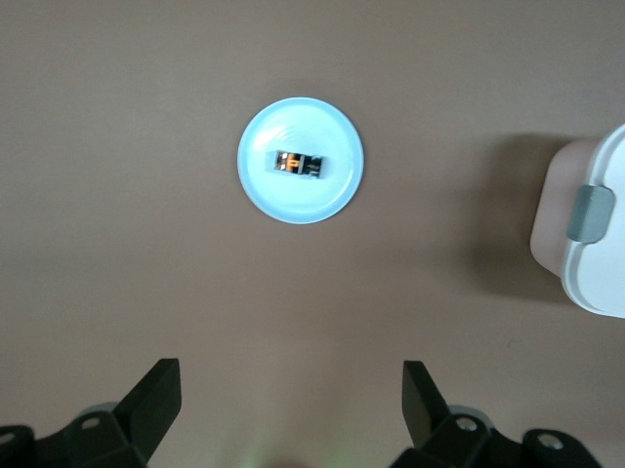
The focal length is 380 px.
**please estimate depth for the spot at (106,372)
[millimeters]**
673 millimeters

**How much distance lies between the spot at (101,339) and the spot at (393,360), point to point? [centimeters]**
51.0 centimeters

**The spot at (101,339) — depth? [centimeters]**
65.9 centimeters

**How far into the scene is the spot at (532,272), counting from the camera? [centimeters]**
60.6 centimeters

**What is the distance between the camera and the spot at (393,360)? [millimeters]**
647 millimeters

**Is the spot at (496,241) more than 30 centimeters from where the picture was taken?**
yes

